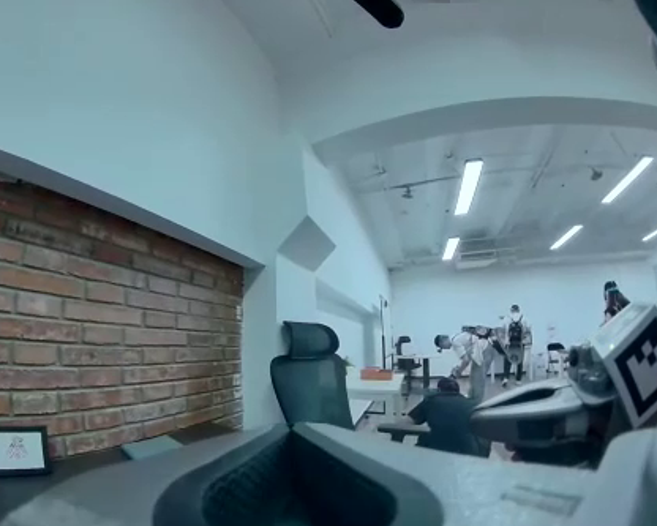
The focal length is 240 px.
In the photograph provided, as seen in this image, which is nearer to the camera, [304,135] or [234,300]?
[234,300]

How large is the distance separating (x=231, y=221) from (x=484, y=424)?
90.4 centimetres

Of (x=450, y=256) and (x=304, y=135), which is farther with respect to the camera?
(x=450, y=256)

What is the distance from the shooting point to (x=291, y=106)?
1417 millimetres

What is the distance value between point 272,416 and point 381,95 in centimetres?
165.3

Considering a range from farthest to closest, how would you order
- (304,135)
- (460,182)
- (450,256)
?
1. (450,256)
2. (460,182)
3. (304,135)

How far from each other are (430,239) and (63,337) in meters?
5.309

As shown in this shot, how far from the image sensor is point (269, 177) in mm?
1144

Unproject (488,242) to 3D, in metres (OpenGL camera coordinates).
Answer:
(3.510, 0.537, -4.984)

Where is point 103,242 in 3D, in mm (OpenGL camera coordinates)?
(-610, 85, -488)

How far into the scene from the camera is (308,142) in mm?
1273

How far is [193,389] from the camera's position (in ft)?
2.186

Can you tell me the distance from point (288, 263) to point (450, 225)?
4.147 meters

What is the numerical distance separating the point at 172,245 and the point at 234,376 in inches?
23.24

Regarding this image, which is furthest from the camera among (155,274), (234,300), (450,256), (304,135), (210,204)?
(450,256)

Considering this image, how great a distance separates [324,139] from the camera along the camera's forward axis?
1262 millimetres

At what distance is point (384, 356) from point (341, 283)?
57.51 inches

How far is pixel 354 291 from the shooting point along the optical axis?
2.342 m

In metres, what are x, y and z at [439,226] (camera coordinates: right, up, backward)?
(2.056, 0.701, -4.403)

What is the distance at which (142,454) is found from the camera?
356 mm

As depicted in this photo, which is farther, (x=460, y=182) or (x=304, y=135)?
(x=460, y=182)

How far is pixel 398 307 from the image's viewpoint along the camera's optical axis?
16.961ft

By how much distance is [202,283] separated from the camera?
2.685ft
